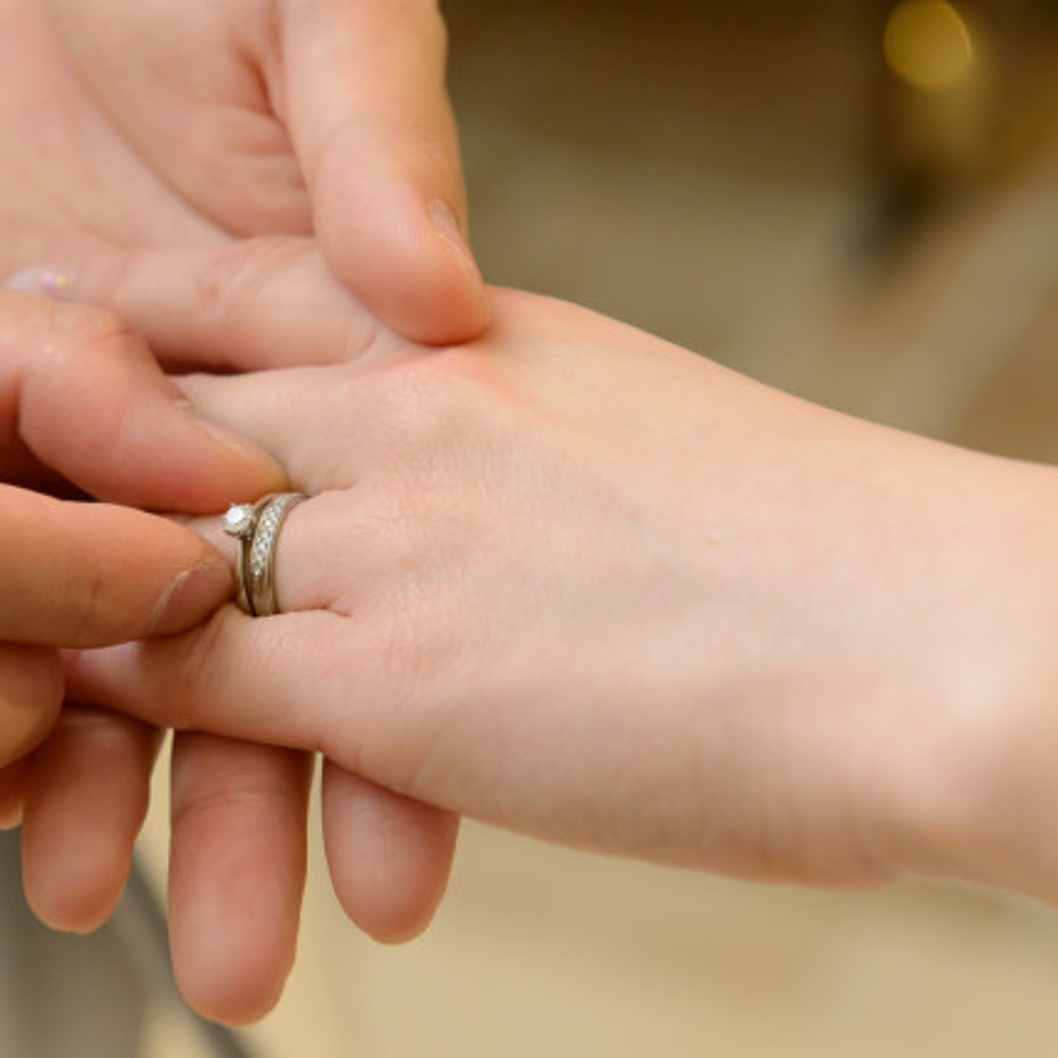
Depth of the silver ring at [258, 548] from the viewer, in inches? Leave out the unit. 14.0
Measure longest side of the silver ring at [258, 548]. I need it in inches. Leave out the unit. 0.7
